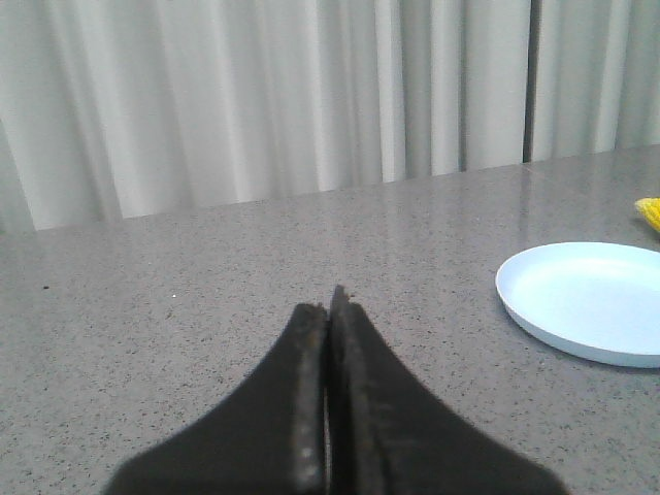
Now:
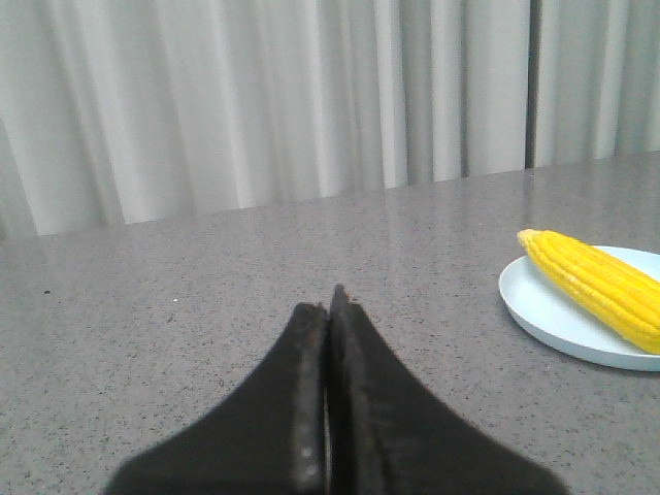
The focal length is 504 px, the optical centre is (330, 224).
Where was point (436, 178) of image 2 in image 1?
[434, 173]
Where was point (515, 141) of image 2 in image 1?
[513, 135]
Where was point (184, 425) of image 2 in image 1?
[183, 422]
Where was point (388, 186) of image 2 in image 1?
[386, 180]
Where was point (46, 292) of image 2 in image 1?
[45, 287]
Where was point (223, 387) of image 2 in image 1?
[222, 383]
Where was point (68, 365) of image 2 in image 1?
[68, 361]
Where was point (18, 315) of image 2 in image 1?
[17, 310]
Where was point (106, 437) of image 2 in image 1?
[107, 434]
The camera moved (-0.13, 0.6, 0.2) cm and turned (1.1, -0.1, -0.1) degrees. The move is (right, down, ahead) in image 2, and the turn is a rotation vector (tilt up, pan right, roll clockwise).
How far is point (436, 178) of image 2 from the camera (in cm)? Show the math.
Same point in image 1: (434, 173)
Lens distortion: small
Without the rotation = (434, 173) rotated by (-1.1, 0.1, 0.1) degrees = (435, 183)
Shift in y = 183 - 178 = 5 px, too small to triangulate
Depth ≈ 85.0 cm
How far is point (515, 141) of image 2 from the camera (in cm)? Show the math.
Same point in image 1: (513, 135)
Lens distortion: small
Without the rotation = (513, 135) rotated by (-1.1, 0.1, 0.1) degrees = (514, 145)
Shift in y = 145 - 141 = 4 px, too small to triangulate
Depth ≈ 84.3 cm
